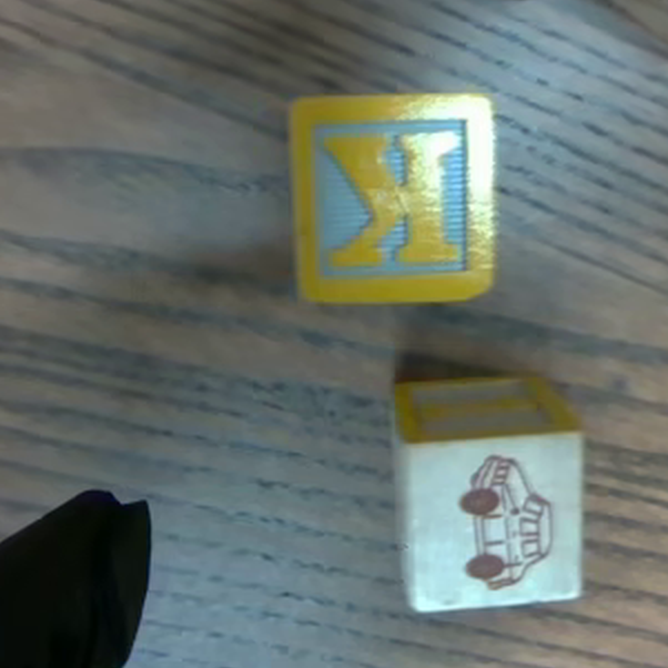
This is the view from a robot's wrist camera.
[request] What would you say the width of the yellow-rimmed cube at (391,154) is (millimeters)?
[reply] 29 mm.
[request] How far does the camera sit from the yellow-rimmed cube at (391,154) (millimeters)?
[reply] 103 mm.
